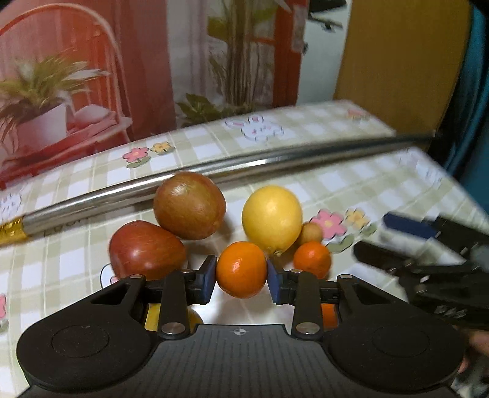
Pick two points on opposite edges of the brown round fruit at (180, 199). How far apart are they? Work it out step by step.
Real span ≈ 6.2 cm
Edge pixels: (158, 188), (221, 222)
Span in the image = √((221 - 158)² + (222 - 188)²) = 72 px
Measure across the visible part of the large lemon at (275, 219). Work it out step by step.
Real span ≈ 5.5 cm
Edge pixels: (247, 199), (297, 236)
Span in the image = √((297 - 247)² + (236 - 199)²) = 62 px
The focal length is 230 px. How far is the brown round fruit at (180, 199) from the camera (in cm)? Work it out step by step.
Distance = focal length · real span / span in the image = 230 · 6.2 / 72 = 19.8 cm
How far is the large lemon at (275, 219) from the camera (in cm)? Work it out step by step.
Distance = focal length · real span / span in the image = 230 · 5.5 / 62 = 20.4 cm
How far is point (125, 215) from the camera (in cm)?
23.5
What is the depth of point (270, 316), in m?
0.174
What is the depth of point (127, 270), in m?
0.144
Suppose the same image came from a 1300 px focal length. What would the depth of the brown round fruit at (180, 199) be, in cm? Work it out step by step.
Distance = focal length · real span / span in the image = 1300 · 6.2 / 72 = 111.9 cm
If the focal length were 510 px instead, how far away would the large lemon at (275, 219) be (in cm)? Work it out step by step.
Distance = focal length · real span / span in the image = 510 · 5.5 / 62 = 45.2 cm
